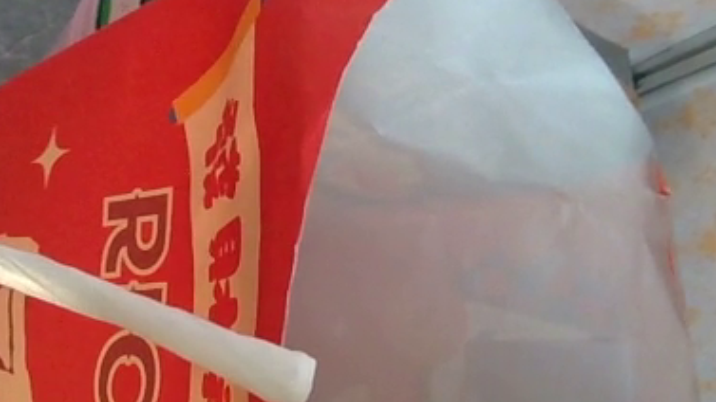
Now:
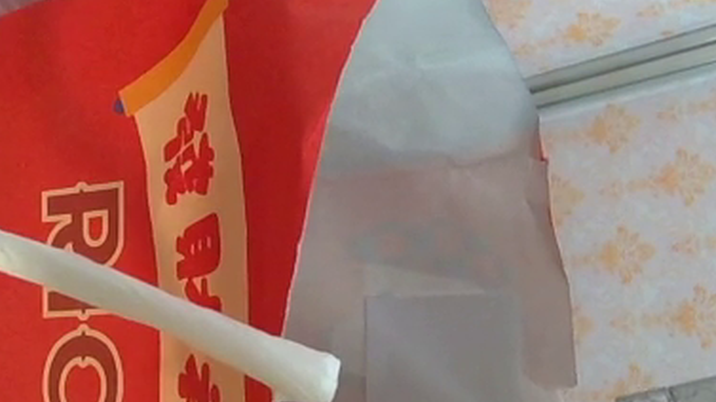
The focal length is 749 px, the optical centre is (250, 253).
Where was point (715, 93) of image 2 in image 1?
out of view
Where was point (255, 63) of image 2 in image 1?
moved
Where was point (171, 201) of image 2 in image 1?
moved
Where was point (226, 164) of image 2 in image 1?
moved
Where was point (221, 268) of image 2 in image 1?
moved
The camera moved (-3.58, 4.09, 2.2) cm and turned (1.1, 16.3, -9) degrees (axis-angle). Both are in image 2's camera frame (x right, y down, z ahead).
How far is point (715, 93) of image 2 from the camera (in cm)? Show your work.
In image 1: out of view, so can't triangulate
Depth ~ 73.3 cm
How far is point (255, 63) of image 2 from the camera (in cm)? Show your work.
In image 1: it moved, so can't triangulate
Depth ~ 10.4 cm
